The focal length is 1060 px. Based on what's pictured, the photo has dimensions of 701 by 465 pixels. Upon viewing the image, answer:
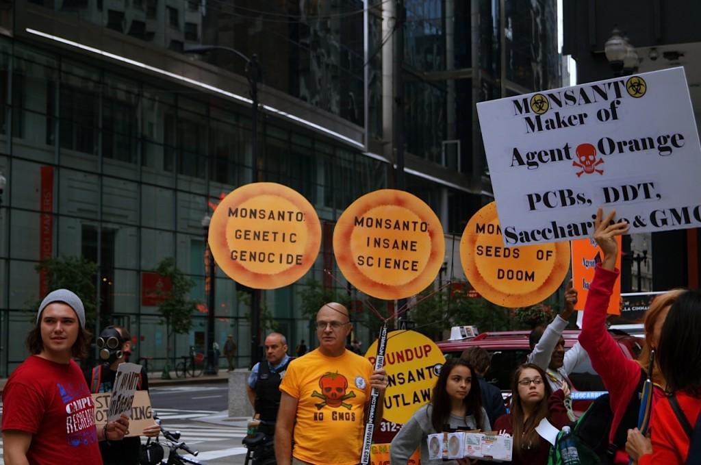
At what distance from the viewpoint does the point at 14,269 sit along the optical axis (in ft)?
124

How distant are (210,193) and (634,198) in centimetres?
4337

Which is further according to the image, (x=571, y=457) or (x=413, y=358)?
(x=413, y=358)

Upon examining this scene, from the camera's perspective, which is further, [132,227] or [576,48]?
[132,227]

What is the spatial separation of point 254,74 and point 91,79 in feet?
52.0

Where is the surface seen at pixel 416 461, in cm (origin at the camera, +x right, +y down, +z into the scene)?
(48, 166, 769)

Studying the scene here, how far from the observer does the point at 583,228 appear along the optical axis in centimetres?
564

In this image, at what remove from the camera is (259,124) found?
49469 mm

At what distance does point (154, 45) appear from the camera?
42062 mm

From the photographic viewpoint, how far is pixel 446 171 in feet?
216

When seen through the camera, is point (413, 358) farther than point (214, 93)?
No

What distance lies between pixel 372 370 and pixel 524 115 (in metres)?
2.02

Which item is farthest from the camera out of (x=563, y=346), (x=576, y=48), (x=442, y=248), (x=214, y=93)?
(x=214, y=93)

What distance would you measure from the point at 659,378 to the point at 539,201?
2225 millimetres

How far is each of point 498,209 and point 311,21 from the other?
153 feet

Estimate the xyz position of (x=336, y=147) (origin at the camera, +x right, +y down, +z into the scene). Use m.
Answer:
(-0.73, -4.44, 55.66)

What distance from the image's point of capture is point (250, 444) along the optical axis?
9.89m

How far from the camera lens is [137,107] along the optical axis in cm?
4372

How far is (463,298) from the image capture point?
116 ft

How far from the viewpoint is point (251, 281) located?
11055 millimetres

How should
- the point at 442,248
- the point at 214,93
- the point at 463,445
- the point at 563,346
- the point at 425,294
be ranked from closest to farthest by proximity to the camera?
the point at 463,445, the point at 563,346, the point at 442,248, the point at 425,294, the point at 214,93

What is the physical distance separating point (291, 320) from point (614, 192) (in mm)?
48850

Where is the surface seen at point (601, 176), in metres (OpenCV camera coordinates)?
(1.32, -0.30, 5.61)
